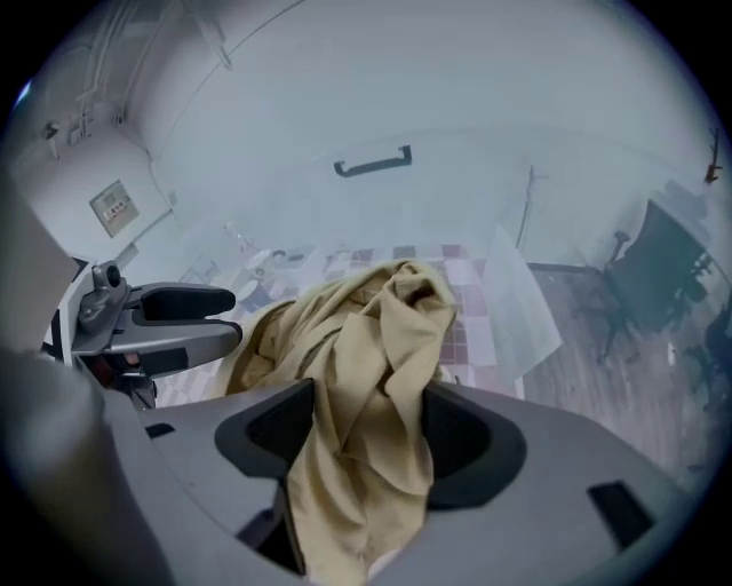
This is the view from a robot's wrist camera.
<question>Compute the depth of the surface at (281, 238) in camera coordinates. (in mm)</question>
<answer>Depth: 544 mm.</answer>
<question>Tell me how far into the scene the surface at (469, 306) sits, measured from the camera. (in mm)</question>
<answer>315 mm.</answer>
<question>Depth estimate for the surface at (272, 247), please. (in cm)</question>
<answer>Around 58.1 cm.</answer>
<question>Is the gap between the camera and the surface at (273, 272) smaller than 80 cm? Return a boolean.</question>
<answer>true</answer>
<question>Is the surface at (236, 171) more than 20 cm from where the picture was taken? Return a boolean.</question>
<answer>true</answer>
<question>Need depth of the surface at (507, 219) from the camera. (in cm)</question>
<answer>33.2 cm from the camera.</answer>
